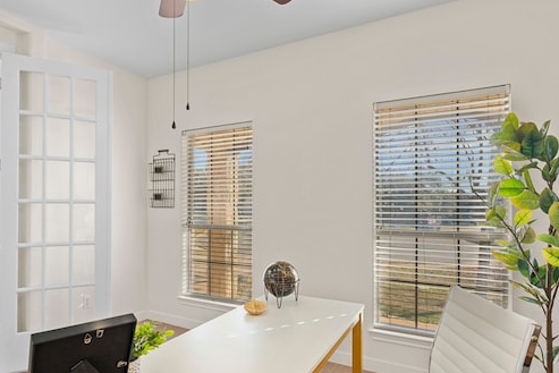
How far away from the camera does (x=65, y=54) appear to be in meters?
3.14

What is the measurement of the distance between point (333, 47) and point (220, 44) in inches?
38.9

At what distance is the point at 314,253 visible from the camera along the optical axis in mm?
2944

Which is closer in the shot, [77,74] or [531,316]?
[531,316]

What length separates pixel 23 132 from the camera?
8.85ft

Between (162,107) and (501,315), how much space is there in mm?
3638

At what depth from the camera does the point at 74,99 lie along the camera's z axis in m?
2.86

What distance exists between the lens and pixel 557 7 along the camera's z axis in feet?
7.67

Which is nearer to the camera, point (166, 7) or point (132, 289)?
point (166, 7)

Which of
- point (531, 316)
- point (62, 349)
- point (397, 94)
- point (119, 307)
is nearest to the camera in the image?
point (62, 349)

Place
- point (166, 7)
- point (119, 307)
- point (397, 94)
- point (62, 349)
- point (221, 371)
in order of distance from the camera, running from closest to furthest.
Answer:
point (62, 349)
point (221, 371)
point (166, 7)
point (397, 94)
point (119, 307)

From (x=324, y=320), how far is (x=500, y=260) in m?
1.04

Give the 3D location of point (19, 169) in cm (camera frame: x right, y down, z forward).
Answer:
(-202, -13, 263)

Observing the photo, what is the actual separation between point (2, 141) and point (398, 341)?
130 inches

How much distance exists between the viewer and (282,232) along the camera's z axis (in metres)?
3.10

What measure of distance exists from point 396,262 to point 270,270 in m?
1.18

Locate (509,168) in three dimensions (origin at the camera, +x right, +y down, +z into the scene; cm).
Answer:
(124, -9, 199)

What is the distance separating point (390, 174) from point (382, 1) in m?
1.21

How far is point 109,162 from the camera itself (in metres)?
2.95

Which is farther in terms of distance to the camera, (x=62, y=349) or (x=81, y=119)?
(x=81, y=119)

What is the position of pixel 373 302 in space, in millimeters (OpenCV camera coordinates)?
(723, 898, 2724)

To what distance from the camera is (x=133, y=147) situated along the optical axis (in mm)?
3790

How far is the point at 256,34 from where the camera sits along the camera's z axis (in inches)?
118
